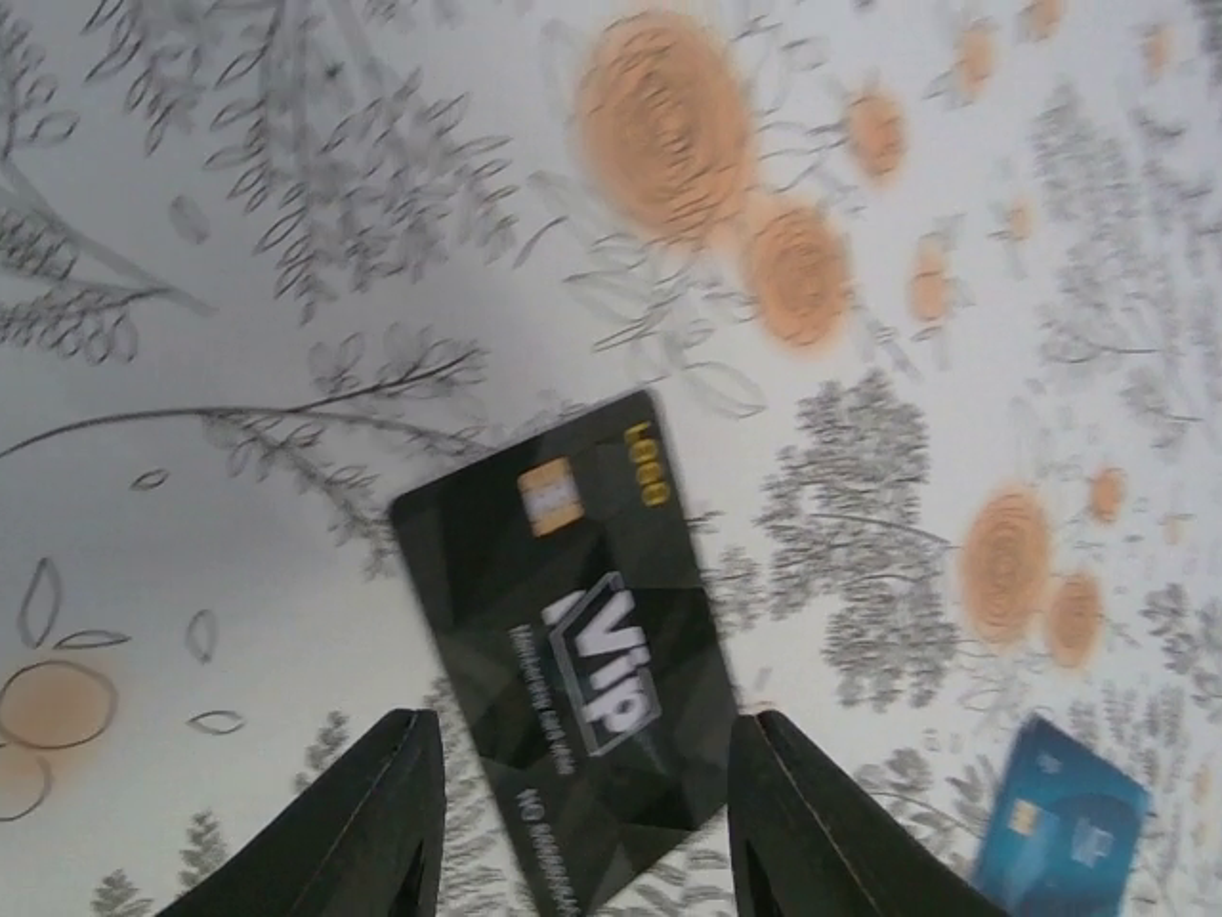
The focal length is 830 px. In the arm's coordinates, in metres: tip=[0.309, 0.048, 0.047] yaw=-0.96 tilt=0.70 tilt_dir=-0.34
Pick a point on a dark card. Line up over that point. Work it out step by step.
Dark card: pixel (545, 535)
Where the gripper would land: (442, 666)
Gap right in the image ≈ 0.019 m
Gap up in the image ≈ 0.018 m
Image right, in the arm's axes = (cos(yaw), sin(yaw)) = (cos(-0.96), sin(-0.96)) = (0.574, -0.819)
Image up, in the arm's axes = (-sin(yaw), cos(yaw)) = (0.819, 0.574)
Move = gap right × image right + gap up × image up = 0.019 × (0.574, -0.819) + 0.018 × (0.819, 0.574) = (0.026, -0.005) m
Goal = tip + move = (0.309, 0.048) + (0.026, -0.005) = (0.335, 0.043) m
Length of the move = √(0.026² + (-0.005)²) = 0.026 m
Lined up to begin with (within 0.02 m)? 0.026 ≥ 0.02, so no
